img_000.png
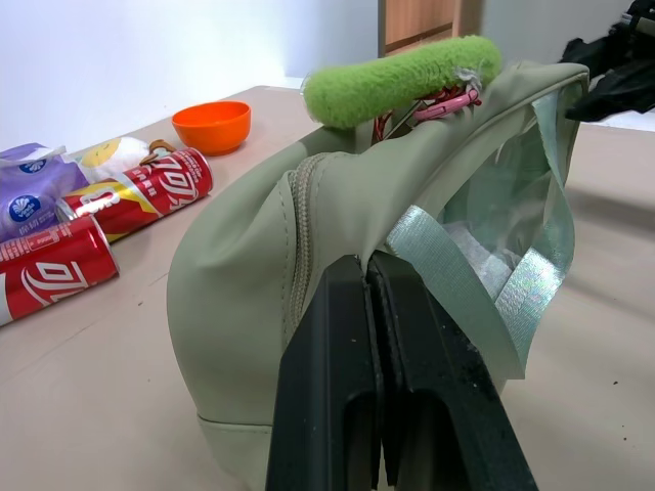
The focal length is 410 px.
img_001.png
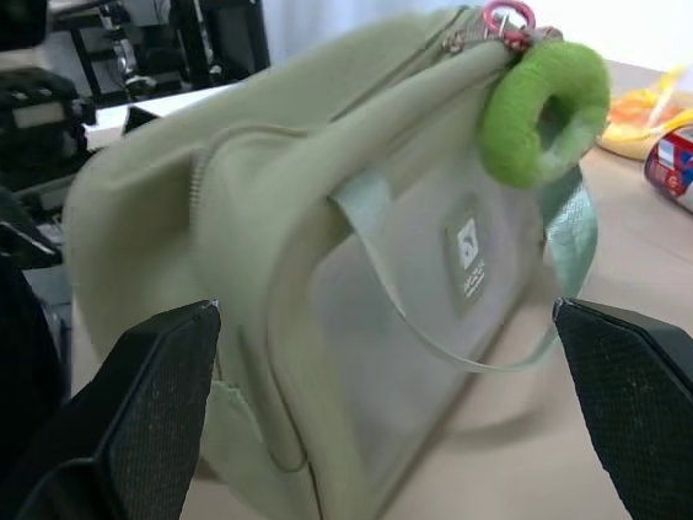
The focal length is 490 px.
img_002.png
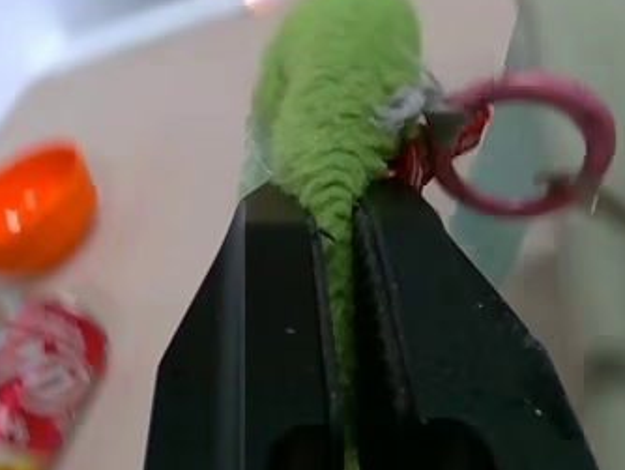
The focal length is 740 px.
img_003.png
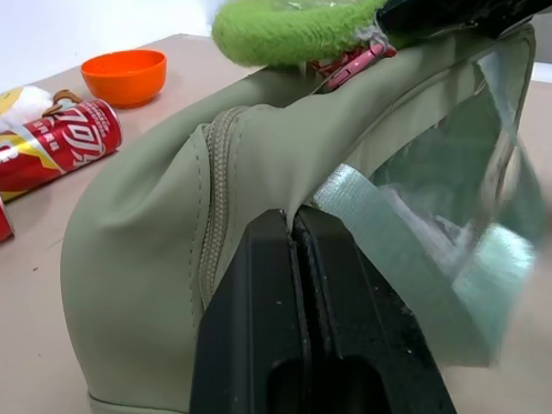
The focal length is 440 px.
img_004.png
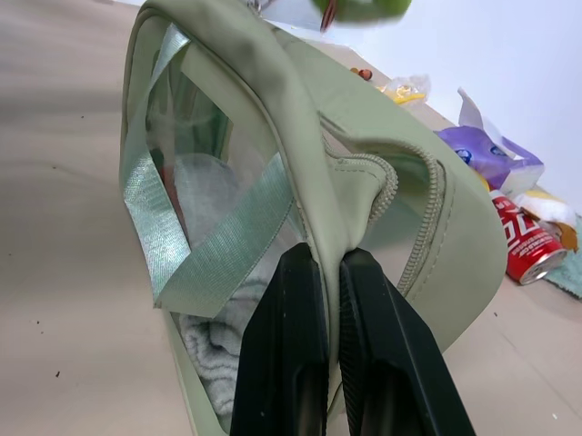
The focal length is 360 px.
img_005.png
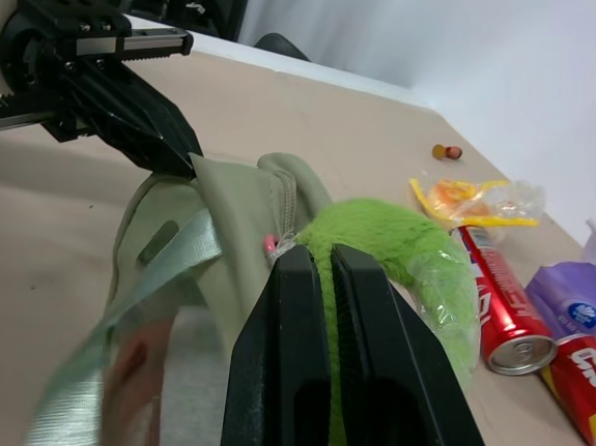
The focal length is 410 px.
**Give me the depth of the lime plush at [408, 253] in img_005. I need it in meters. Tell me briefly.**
Close to 0.115 m.

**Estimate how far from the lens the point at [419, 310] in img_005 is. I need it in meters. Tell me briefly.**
I'd say 0.108 m.

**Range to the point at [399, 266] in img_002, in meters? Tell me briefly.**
The depth is 0.072 m.

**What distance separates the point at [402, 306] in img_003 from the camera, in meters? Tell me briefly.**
0.066 m from the camera.

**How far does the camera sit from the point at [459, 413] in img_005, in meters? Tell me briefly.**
Close to 0.060 m.

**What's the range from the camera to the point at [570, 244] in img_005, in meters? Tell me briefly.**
The depth is 0.605 m.

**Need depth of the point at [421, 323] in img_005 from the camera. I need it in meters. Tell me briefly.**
About 0.072 m.

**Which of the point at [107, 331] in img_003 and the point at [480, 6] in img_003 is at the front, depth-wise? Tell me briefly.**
The closer one is the point at [107, 331] in img_003.

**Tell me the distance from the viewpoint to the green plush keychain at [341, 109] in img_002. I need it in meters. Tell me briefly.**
Roughly 0.087 m from the viewpoint.

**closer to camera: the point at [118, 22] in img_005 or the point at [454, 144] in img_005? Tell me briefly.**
Should be the point at [118, 22] in img_005.

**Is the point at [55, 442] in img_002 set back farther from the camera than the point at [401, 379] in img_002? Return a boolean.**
True

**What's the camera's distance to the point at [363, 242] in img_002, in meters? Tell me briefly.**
0.075 m.

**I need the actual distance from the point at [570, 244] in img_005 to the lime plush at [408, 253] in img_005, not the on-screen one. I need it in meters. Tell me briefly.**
Approximately 0.610 m.

